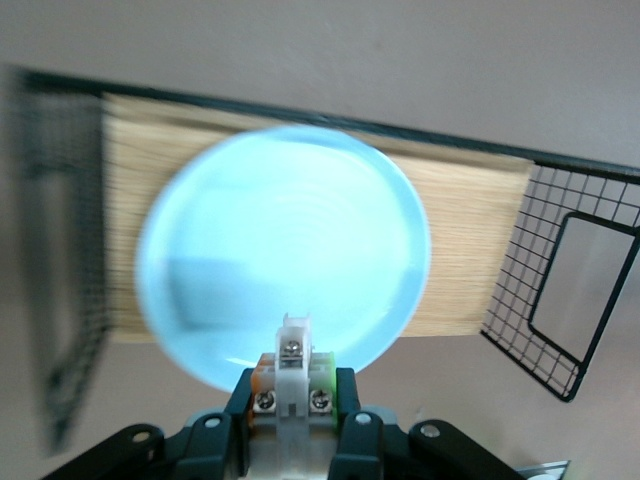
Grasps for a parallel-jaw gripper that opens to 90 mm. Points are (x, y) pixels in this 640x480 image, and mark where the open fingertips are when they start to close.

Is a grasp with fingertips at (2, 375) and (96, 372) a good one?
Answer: No

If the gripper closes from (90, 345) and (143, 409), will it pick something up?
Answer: No

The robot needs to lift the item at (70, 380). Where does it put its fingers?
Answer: [[34, 402], [95, 403]]

